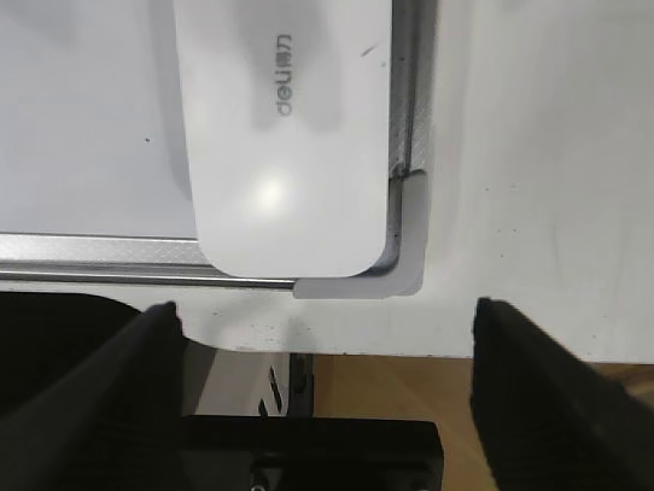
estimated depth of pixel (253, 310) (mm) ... 243
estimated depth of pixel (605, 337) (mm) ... 245
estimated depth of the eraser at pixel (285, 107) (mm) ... 172
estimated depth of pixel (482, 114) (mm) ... 213
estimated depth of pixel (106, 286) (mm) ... 232
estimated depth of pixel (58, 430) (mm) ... 76
